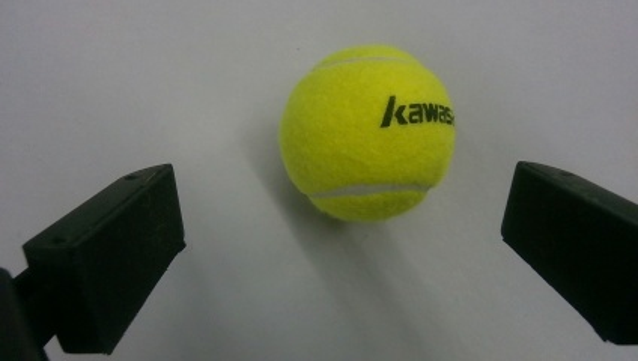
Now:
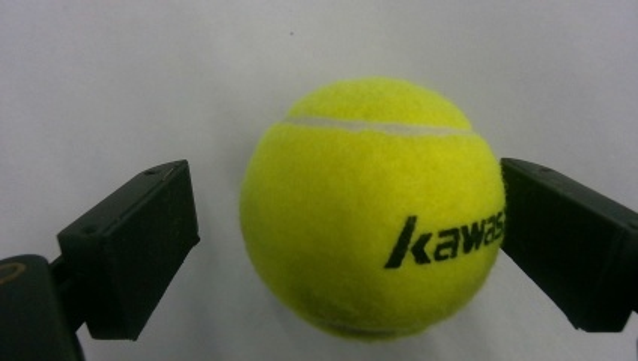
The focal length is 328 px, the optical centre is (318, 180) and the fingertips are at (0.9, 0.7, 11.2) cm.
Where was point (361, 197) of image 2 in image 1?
[362, 88]
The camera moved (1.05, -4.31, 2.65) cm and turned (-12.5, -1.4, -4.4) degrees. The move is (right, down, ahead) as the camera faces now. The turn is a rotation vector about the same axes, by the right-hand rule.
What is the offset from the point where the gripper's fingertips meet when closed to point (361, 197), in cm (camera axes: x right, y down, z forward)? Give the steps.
Match in image 1: (362, 88)
Lens distortion: small
Without the rotation = (362, 88) rotated by (12.5, 1.4, 4.4) degrees = (385, 8)
Disparity in y = 8 − 197 = -189 px
Pixels from centre = 8 − 180 = -172 px
Depth = (focal length × move down − pixels from centre × move ahead) / disparity = (328 × (-4.31) − (-172) × 2.65) / (-189) = (-1413.68 − (-455.8)) / (-189) = -957.88 / (-189) = 5.1 cm
Right of the camera = (x − centre x) × depth / focal length = (361 − 318) × 5.1 / 328 = 0.7 cm
Down from the camera = (y − centre y) × depth / focal length = (197 − 180) × 5.1 / 328 = 0.3 cm
From the fingertips = (right, down, depth) − fingertips = (0.7, 0.3, 5.1) − (0.9, 0.7, 11.2) = (-0.2, -0.4, -6.1) cm
If I closed now, would that point be between the fingertips? no
